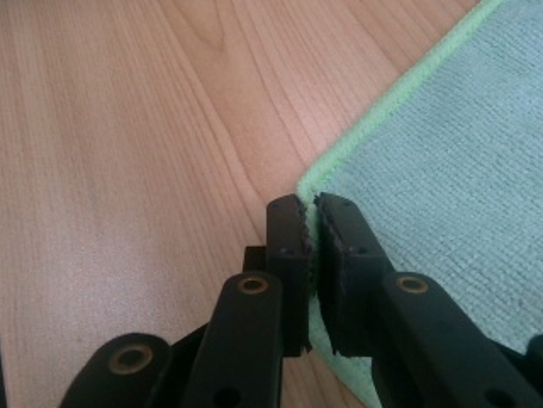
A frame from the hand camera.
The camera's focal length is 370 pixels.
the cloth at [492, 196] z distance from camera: 9.5 cm
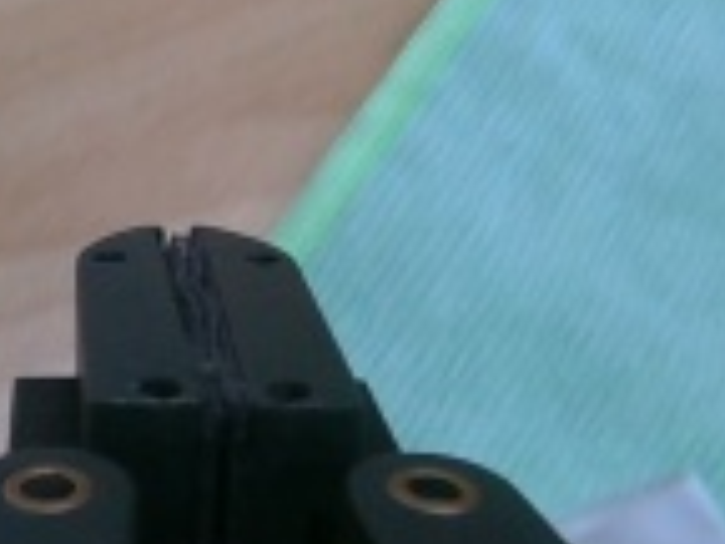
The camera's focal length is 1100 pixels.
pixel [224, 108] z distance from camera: 17.5 cm
